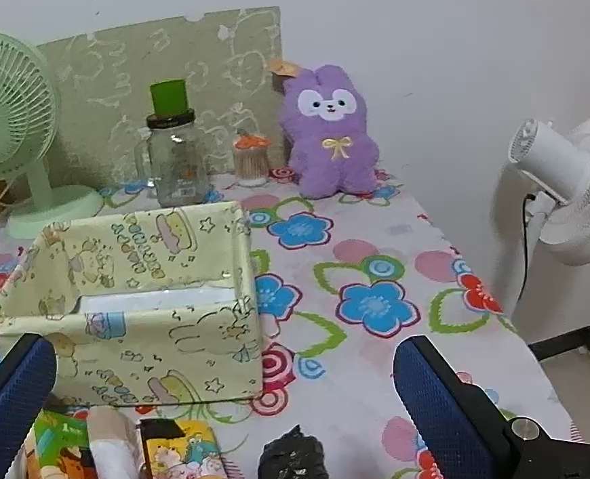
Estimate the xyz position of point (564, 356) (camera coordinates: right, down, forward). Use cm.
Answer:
(94.6, 40.3, 118.4)

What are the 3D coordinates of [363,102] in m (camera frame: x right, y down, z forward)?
(0.114, -0.214, 0.634)

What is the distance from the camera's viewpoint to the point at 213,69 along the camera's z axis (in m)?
0.64

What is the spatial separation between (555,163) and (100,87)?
78.9cm

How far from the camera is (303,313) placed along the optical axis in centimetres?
38.8

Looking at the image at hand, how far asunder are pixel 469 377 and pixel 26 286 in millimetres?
369

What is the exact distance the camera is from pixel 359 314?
1.257 ft

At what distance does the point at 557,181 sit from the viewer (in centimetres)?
62.6

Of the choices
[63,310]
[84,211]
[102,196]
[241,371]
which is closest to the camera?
[241,371]

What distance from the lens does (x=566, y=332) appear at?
3.758 ft

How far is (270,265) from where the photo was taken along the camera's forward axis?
463 millimetres

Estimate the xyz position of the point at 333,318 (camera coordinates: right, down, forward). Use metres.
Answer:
(0.037, 0.072, 0.381)

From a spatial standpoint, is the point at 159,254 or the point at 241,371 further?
the point at 159,254

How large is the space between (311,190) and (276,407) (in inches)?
14.39

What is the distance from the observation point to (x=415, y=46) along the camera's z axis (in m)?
0.66

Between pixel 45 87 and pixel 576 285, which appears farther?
pixel 576 285

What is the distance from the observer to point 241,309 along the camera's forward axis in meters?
0.25

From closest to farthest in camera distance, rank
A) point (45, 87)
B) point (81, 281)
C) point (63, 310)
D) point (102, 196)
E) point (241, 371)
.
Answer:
point (241, 371), point (63, 310), point (81, 281), point (45, 87), point (102, 196)

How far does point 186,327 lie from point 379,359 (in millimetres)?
167

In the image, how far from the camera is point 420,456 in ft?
0.82

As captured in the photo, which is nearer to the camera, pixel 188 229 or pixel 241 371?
pixel 241 371

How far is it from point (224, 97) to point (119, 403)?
53.1 cm

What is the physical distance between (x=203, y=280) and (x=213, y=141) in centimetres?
36.8
